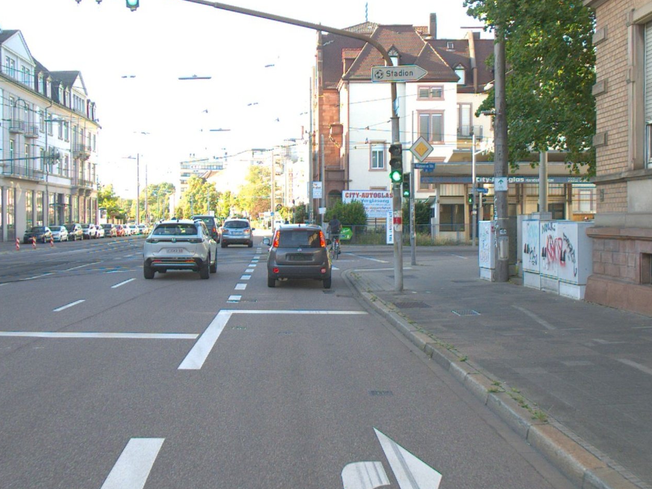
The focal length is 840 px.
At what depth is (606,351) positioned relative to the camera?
9341 mm

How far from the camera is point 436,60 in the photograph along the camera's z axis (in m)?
73.2

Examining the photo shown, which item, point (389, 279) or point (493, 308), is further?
point (389, 279)

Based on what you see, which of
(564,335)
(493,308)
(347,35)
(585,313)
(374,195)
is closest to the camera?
(564,335)

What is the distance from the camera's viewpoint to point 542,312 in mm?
13473

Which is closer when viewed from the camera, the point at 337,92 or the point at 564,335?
the point at 564,335

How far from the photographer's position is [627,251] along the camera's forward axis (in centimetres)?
1350

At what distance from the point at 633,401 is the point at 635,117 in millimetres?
7443

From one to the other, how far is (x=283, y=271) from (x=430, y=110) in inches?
2134

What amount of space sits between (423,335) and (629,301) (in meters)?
3.97

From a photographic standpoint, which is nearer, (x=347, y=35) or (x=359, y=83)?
(x=347, y=35)

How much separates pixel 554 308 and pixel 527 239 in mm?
4806

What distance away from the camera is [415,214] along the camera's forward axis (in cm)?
6641

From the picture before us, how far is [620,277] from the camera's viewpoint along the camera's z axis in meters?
13.8

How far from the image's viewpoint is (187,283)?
21.4 meters

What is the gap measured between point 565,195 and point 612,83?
52.5m

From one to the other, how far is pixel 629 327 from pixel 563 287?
5.15 meters

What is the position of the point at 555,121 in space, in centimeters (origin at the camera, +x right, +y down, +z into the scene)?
(548, -281, 2006)

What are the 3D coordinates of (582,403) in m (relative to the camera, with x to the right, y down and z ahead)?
(2.10, 1.24, 6.94)

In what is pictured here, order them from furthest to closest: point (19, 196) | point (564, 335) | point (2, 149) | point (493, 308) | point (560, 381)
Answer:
point (19, 196) → point (2, 149) → point (493, 308) → point (564, 335) → point (560, 381)

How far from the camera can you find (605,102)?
14541 mm

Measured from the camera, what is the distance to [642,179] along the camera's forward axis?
511 inches

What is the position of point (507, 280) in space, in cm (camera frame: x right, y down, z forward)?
(426, 81, 1987)
